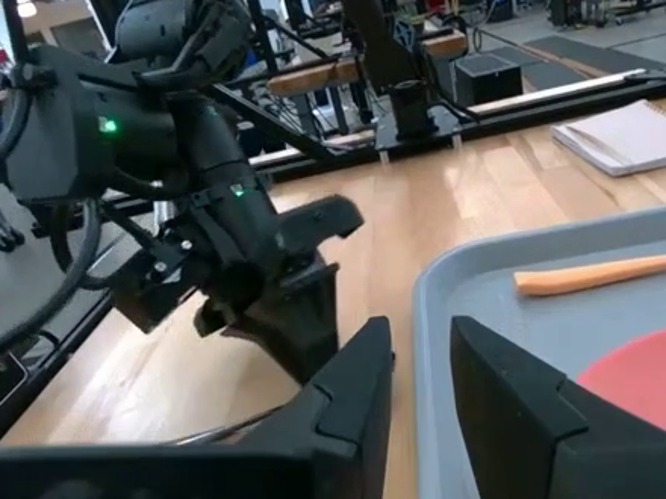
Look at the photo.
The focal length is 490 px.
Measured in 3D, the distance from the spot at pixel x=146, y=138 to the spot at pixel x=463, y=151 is 19 inches.
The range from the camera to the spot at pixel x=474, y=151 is 26 inches.
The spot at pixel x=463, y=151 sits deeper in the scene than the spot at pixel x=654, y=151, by 7 inches.
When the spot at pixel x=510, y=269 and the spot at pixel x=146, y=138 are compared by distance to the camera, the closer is the spot at pixel x=146, y=138.
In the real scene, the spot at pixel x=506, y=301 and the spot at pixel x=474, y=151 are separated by 14 inches, point to point.
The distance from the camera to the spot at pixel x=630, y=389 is 9 inches.
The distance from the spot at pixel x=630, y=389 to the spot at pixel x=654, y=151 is 14 inches.
